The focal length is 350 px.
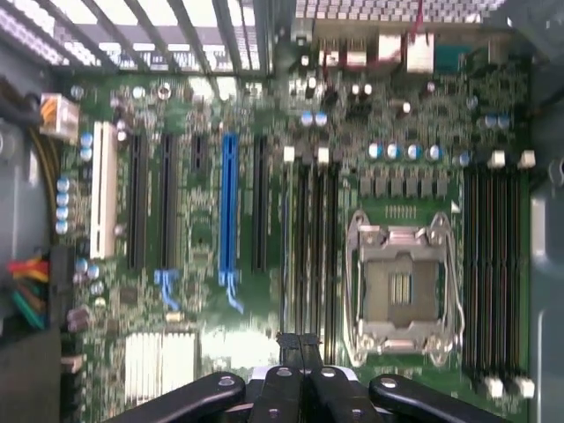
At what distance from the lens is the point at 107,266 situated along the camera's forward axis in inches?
9.20

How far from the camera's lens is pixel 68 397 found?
0.224 m

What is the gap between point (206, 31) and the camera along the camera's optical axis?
0.184m

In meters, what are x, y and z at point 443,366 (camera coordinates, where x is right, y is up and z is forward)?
(0.112, -0.104, 0.237)

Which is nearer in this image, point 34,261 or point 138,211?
point 34,261

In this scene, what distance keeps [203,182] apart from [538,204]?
231 mm

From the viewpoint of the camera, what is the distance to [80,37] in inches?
7.57

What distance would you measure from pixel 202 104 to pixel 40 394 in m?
0.199

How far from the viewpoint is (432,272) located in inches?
9.26

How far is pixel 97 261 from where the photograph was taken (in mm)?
233

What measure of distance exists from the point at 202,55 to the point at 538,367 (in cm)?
30.0

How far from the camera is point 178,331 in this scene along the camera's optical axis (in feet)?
0.765

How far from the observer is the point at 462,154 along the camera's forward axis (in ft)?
0.769

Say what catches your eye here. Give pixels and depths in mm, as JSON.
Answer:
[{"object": "socket", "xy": [401, 291], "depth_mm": 235}]

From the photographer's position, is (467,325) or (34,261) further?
(467,325)

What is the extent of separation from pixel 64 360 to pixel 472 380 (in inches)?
10.63

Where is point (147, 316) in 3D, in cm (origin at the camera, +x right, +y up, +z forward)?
(-9.0, -6.9, 23.4)
